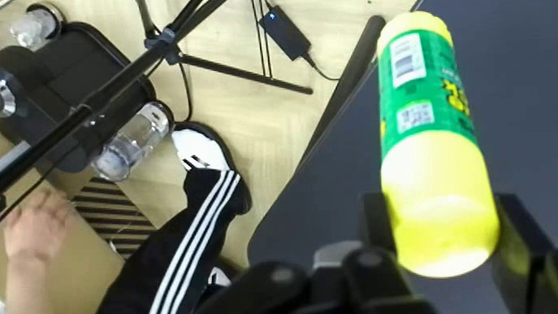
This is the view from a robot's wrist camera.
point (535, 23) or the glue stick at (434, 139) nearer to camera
the glue stick at (434, 139)
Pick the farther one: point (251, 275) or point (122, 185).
point (122, 185)
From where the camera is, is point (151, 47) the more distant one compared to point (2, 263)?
no
